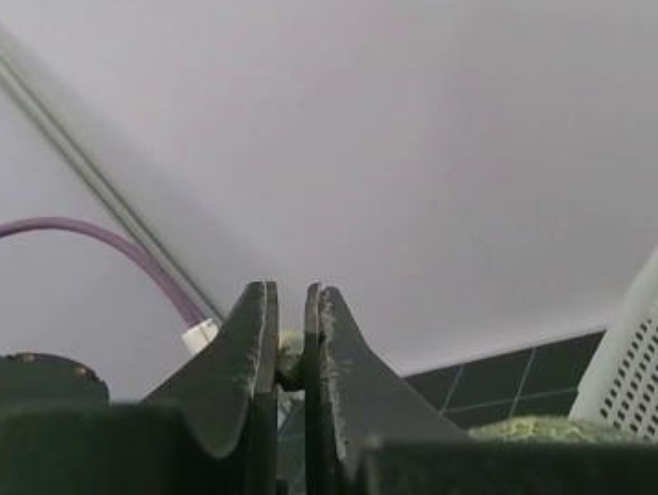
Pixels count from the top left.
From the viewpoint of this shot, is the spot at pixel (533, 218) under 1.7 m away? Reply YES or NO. YES
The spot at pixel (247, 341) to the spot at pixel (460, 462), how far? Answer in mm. 74 mm
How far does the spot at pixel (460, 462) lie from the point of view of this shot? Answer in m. 0.037 m
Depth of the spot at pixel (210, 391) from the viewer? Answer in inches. 3.6 in
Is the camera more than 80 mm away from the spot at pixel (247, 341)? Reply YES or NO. YES
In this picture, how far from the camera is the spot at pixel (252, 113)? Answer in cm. 85.8 cm
